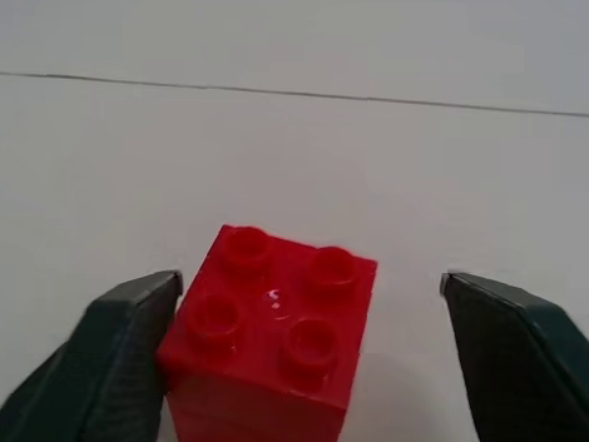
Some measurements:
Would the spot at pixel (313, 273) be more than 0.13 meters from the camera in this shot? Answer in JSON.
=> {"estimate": false}
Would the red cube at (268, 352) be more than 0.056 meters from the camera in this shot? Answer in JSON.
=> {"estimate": true}
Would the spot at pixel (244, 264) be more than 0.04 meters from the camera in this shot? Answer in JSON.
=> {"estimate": true}
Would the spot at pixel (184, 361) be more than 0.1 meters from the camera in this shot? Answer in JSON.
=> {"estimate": false}
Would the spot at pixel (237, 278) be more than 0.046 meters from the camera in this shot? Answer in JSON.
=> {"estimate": true}
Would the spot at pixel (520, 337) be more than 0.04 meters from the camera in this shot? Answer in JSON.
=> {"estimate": true}
